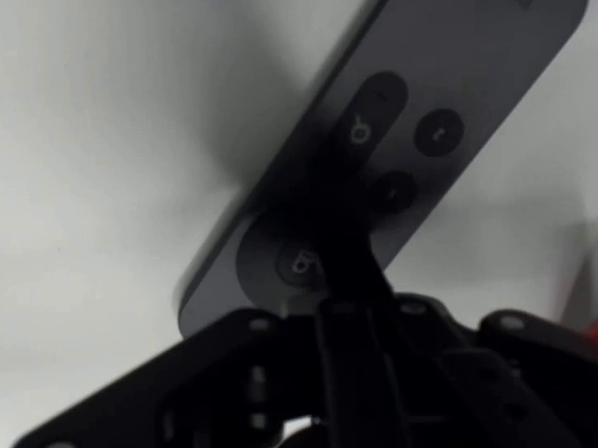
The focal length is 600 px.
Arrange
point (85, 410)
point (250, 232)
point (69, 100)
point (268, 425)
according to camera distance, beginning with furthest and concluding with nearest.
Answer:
point (250, 232)
point (69, 100)
point (268, 425)
point (85, 410)

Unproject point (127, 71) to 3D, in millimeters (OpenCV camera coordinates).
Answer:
(-43, -38, 146)

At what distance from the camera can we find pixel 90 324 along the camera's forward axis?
0.178 m

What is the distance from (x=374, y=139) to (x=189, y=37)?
5.6 cm

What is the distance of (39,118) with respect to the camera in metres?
0.146

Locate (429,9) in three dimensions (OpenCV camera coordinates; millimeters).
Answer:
(31, -53, 151)

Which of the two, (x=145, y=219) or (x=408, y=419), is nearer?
(x=408, y=419)

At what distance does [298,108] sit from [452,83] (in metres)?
0.040

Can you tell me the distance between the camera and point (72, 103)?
146mm

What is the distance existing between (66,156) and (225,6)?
56 mm

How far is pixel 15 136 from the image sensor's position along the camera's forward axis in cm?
14.7

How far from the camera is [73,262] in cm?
16.7

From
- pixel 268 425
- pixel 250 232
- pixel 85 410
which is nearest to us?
pixel 85 410

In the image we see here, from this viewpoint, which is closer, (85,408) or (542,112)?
(85,408)

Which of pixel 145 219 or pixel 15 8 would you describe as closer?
pixel 15 8

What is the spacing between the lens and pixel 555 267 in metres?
0.202

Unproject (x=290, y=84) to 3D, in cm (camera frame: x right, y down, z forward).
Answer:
(-0.3, -3.6, 15.6)

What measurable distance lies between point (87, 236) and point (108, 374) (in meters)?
0.051

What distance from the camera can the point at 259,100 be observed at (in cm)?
15.6

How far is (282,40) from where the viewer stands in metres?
0.151

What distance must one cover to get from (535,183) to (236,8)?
0.102 meters

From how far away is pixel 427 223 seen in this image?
0.607 ft

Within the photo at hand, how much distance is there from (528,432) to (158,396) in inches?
2.17
